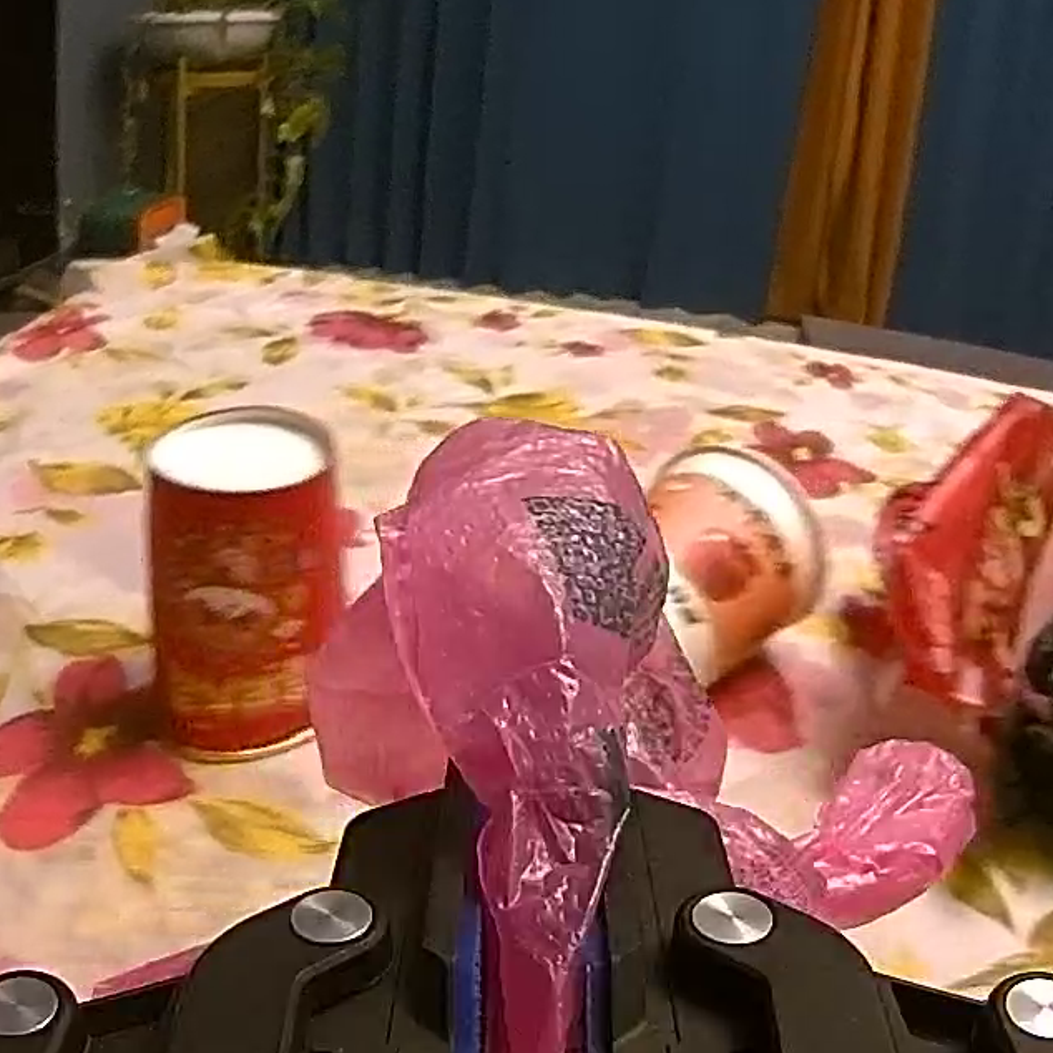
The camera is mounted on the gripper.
> Would nudging the red snack wrapper at (x=1000, y=568) rightward in the camera's view give it more room from the red cup at (x=235, y=608)?
yes
> Which direction, right or left from the camera's perspective, does the red cup at (x=235, y=608) travel if someone pushes it directly away from the red snack wrapper at (x=1000, y=568)?
left
